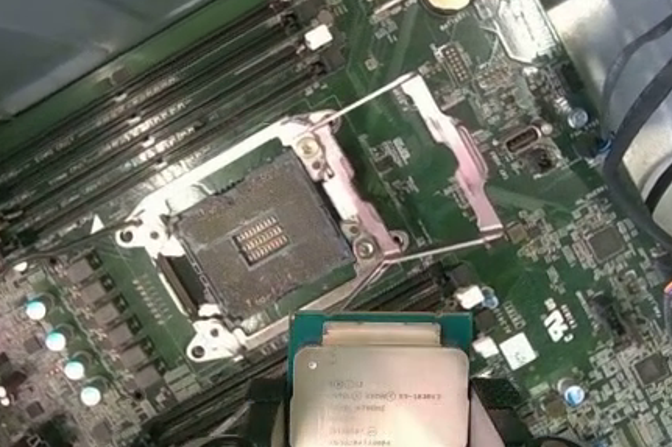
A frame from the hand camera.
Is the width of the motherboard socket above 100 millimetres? No.
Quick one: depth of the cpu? 144 millimetres.
